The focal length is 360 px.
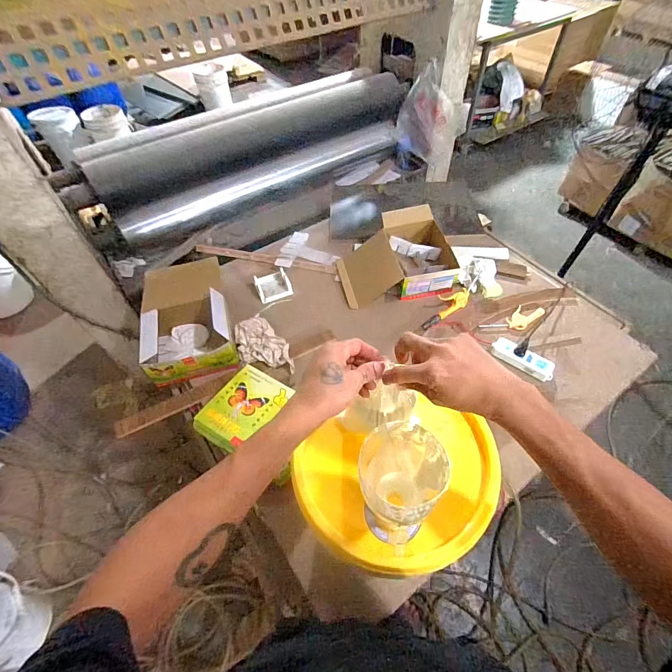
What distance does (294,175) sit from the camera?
1.73 meters

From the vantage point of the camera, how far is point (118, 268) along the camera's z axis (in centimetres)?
149.2

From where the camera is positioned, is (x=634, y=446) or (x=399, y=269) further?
(x=634, y=446)

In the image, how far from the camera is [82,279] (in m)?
1.29

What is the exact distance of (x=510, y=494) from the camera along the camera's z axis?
83.7cm

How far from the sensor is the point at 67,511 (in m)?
1.53

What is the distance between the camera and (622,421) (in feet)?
5.59

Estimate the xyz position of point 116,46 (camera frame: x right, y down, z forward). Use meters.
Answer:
(-0.605, -0.803, 1.054)

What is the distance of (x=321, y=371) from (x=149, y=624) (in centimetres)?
25.7

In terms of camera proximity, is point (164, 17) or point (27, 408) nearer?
point (164, 17)

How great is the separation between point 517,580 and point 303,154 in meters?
1.99

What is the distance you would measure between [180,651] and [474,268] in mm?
1628

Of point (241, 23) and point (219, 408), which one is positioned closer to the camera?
point (219, 408)

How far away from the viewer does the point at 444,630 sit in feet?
3.94

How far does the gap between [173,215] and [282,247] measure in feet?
1.64

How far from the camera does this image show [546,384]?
1.02 metres

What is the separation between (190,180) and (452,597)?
1899mm

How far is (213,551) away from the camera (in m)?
0.33

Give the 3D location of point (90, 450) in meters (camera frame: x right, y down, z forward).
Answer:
(-1.057, 0.495, 1.600)

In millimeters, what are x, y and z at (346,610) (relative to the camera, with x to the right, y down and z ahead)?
(23, 564, 729)

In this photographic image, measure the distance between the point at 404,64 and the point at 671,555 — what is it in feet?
6.47

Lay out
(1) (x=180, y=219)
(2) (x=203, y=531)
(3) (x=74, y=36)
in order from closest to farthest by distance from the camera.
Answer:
1. (2) (x=203, y=531)
2. (3) (x=74, y=36)
3. (1) (x=180, y=219)

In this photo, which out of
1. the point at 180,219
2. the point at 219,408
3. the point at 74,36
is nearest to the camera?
the point at 219,408
